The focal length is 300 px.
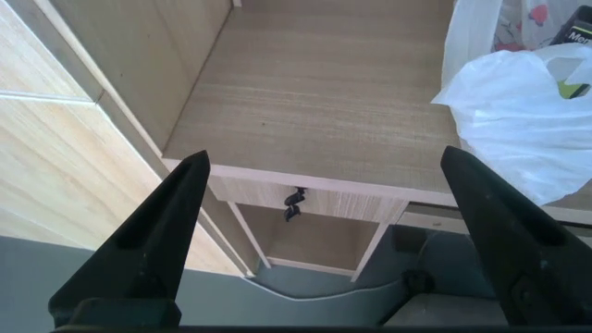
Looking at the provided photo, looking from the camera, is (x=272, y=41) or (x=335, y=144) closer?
(x=335, y=144)

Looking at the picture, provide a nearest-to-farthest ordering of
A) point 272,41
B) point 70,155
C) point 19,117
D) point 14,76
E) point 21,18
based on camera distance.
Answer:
point 21,18 → point 14,76 → point 19,117 → point 70,155 → point 272,41

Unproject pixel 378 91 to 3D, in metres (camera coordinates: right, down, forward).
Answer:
(0.109, -0.106, 0.392)

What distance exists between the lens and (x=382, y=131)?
357 millimetres

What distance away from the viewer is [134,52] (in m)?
0.286

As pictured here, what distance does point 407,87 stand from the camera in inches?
15.49

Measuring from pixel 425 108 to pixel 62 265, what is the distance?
1.176 meters

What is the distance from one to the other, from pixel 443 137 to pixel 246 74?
267 millimetres

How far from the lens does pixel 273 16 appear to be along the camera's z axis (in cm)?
48.8

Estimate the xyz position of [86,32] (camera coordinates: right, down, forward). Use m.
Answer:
(-0.162, -0.109, 0.231)

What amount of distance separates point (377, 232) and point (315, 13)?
38.1cm

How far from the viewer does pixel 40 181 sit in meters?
0.432

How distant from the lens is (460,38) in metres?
0.333

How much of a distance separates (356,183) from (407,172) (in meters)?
0.058

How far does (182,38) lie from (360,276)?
2.575 ft

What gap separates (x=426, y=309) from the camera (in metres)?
0.833

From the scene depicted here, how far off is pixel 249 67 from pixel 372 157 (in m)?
0.217

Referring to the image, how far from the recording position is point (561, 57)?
24.8 cm

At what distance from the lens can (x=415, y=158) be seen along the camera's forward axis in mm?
336

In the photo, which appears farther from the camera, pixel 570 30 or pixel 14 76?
pixel 570 30

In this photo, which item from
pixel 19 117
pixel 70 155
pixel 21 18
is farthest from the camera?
pixel 70 155

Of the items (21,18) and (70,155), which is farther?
(70,155)

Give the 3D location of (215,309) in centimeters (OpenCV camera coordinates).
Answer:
(-23.0, 39.8, 87.3)
